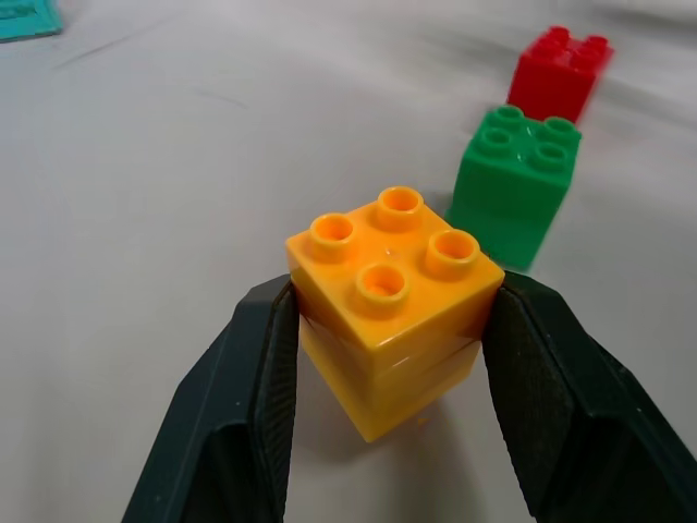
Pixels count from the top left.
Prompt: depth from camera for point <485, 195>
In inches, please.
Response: 5.1

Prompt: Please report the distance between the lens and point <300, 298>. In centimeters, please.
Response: 9.6

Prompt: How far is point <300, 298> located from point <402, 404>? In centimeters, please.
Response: 3.3

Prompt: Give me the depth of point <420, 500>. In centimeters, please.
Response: 9.3

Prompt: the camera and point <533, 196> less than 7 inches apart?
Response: yep

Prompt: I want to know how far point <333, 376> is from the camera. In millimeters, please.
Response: 98

